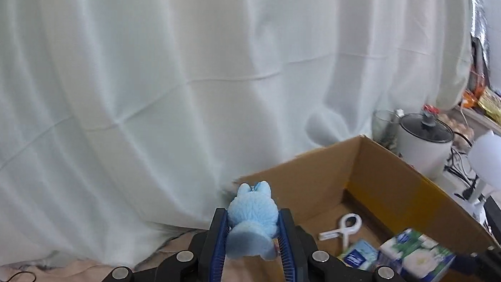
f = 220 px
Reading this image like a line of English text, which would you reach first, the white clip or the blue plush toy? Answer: The blue plush toy.
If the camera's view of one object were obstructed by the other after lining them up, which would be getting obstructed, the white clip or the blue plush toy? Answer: The white clip.
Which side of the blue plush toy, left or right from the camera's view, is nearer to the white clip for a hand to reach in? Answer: Right.
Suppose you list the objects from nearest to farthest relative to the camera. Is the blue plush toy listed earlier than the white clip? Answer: Yes.
